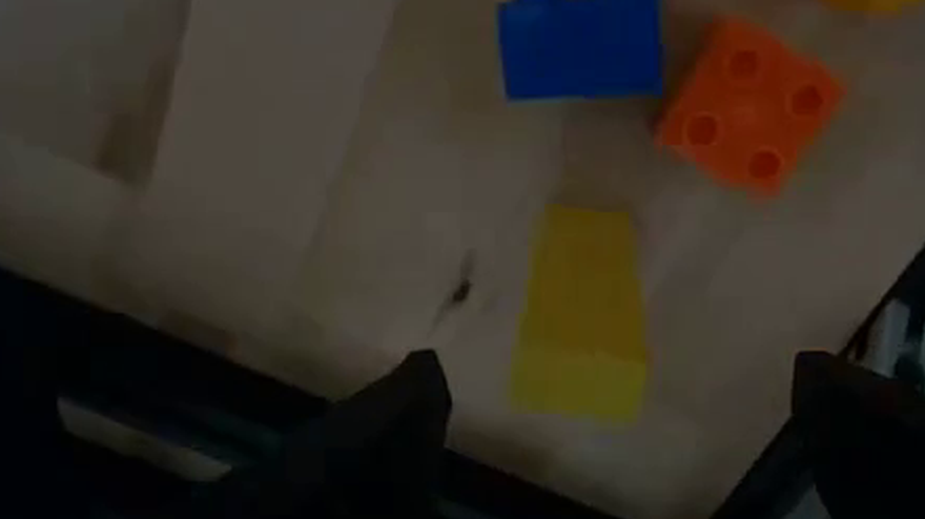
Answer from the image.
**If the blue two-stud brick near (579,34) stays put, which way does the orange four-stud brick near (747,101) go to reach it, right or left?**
Left.

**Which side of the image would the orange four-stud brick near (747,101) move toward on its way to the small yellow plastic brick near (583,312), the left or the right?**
Left.

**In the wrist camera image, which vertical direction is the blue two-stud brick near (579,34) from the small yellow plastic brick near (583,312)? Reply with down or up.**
Up.

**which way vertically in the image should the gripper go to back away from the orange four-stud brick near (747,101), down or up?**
Down.

